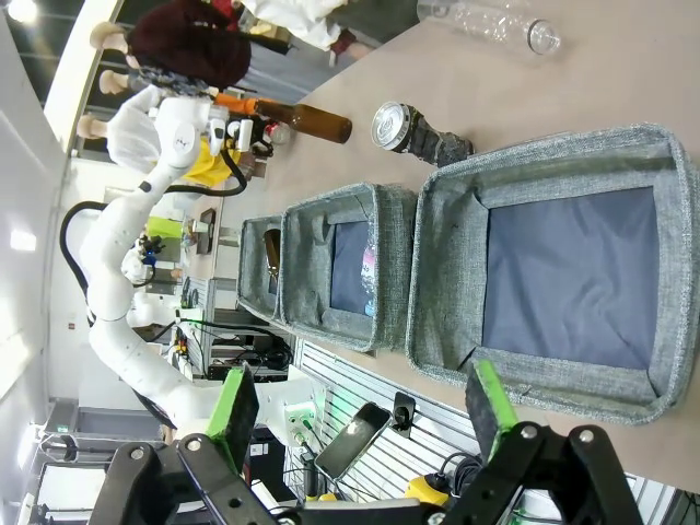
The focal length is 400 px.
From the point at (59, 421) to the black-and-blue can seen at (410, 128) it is 583.8 cm.
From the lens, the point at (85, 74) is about 399.6 cm away.
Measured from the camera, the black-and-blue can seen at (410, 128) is 41.0 cm away.
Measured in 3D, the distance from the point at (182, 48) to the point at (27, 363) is 410.7 cm.
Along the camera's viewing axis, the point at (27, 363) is 347.0 cm out.
